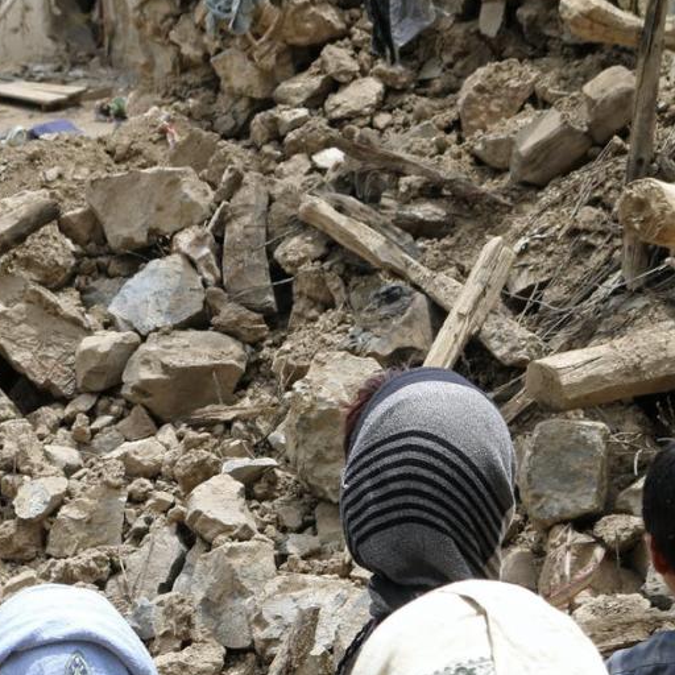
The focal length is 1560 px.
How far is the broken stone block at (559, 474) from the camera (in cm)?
502.0
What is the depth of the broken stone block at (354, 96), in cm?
777.3
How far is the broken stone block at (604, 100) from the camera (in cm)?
645.7
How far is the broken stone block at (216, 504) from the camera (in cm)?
594.5
